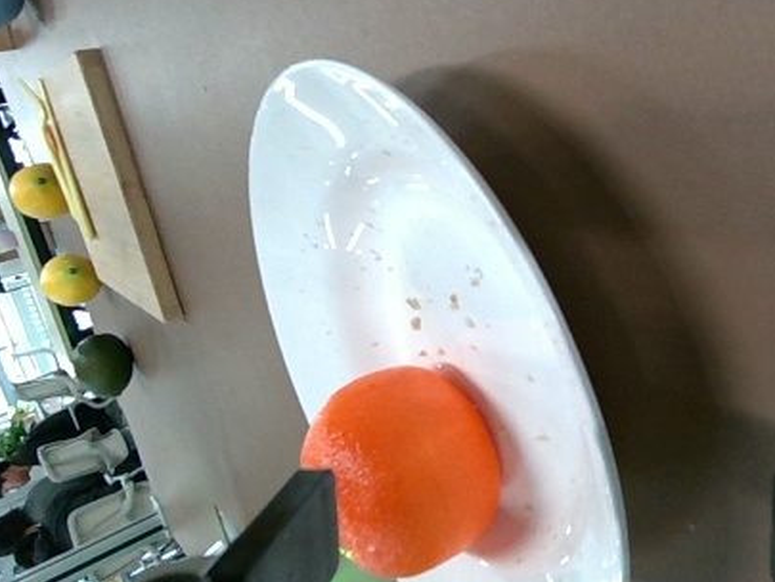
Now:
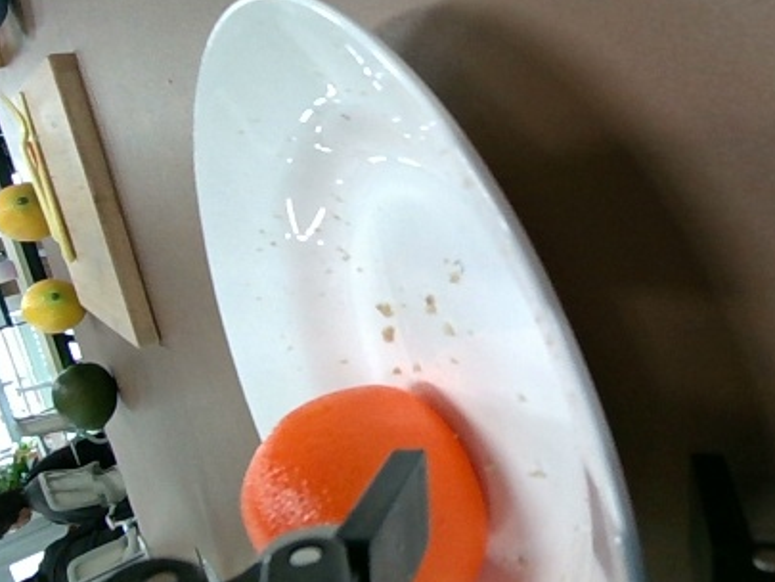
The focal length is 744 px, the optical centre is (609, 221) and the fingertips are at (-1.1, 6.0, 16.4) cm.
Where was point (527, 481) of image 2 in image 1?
[533, 444]
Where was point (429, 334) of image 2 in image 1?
[452, 324]
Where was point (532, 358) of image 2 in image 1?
[539, 348]
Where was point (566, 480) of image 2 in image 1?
[565, 443]
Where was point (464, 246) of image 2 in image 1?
[482, 257]
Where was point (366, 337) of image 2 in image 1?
[395, 325]
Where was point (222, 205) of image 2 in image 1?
[272, 212]
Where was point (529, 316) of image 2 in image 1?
[537, 317]
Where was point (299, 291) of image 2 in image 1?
[337, 286]
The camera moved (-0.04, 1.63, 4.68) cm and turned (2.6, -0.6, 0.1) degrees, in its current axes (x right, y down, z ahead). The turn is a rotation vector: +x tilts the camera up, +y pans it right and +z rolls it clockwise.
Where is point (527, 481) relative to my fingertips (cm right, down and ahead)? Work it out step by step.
Match in image 1: (533, 444)
Lens distortion: small, but the point shifts too little to triangulate reliably
Estimated depth: about 20.2 cm
Right of the camera = (x - centre x) * depth / focal length = (527 - 609) * 20.2 / 744 = -2.2 cm
Down from the camera = (y - centre y) * depth / focal length = (481 - 221) * 20.2 / 744 = 7.1 cm
Offset = (right, down, depth) - fingertips = (-2.2, 7.1, 20.2) - (-1.1, 6.0, 16.4) = (-1.1, 1.1, 3.8) cm
Between the fingers? no
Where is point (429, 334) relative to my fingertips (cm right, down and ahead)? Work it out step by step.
Match in image 1: (452, 324)
Lens distortion: small
With the camera's turn undone = (452, 324) rotated by (-2.6, 0.6, -0.1) degrees = (459, 359)
Parallax in x = 459 - 429 = 30 px
Pixels from centre = 459 - 609 = -150 px
Depth = (focal length * move right - pixels from centre * move ahead) / parallax = (744 * (-0.04) - (-150) * 4.68) / 30 = (-29.76 - (-702)) / 30 = 672.24 / 30 = 22.4 cm
Right of the camera = (x - centre x) * depth / focal length = (429 - 609) * 22.4 / 744 = -5.4 cm
Down from the camera = (y - centre y) * depth / focal length = (334 - 221) * 22.4 / 744 = 3.4 cm
Offset = (right, down, depth) - fingertips = (-5.4, 3.4, 22.4) - (-1.1, 6.0, 16.4) = (-4.3, -2.6, 6.0) cm
Between the fingers? no
